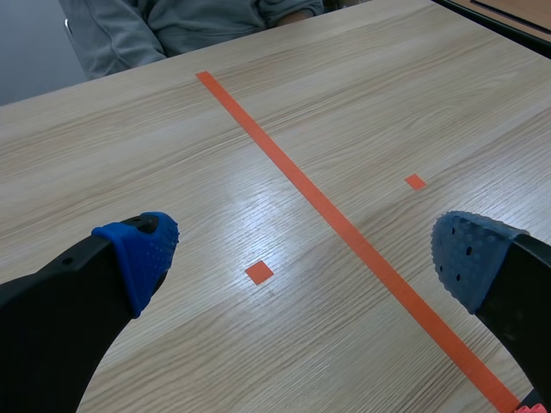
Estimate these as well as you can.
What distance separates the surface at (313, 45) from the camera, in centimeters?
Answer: 55.7
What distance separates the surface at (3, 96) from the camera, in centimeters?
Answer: 79.9
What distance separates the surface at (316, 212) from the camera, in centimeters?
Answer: 36.2
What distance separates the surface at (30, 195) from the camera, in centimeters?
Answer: 36.1
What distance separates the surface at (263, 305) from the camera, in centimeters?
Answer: 30.1
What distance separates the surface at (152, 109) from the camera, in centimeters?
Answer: 44.8
